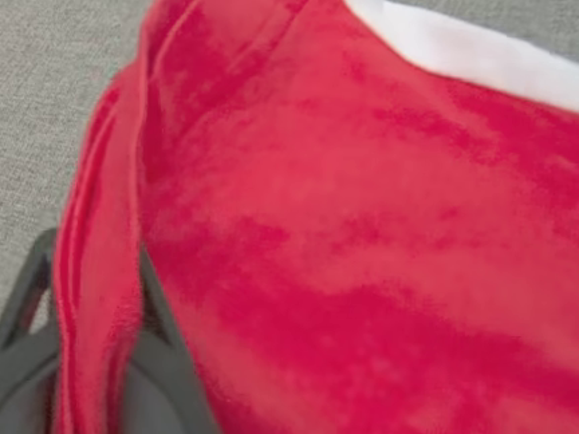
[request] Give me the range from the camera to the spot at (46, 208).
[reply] 181 millimeters from the camera.
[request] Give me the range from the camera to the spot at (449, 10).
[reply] 217 millimeters from the camera.
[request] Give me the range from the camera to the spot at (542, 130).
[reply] 175 millimeters from the camera.
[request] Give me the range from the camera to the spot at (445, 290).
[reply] 153 millimeters from the camera.
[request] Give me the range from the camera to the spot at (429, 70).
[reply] 182 millimeters from the camera.
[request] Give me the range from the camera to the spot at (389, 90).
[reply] 177 millimeters from the camera.
